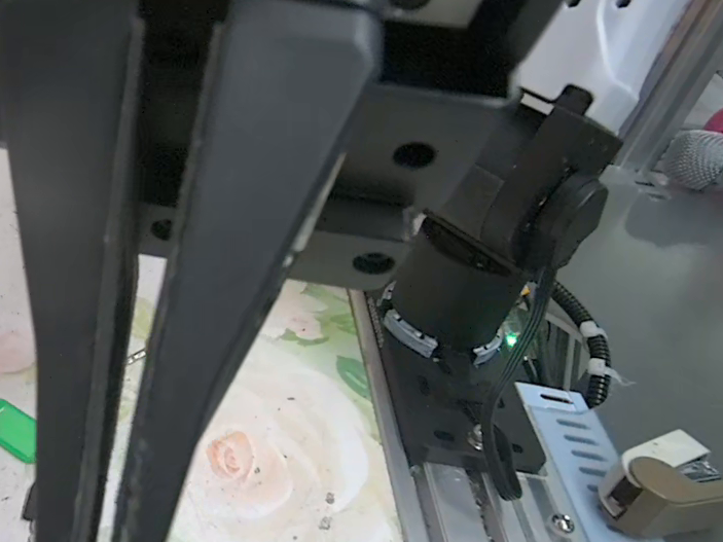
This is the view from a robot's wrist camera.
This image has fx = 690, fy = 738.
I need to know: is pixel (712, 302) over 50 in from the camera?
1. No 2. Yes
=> 1.
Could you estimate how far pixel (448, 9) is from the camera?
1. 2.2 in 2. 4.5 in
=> 2.
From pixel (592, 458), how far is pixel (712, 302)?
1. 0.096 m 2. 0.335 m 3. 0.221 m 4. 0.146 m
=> 3.
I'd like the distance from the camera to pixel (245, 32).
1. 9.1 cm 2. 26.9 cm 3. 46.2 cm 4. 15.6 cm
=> 1.
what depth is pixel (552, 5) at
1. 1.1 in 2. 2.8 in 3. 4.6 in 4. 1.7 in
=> 3.
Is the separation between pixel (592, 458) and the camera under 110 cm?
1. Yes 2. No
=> 1.
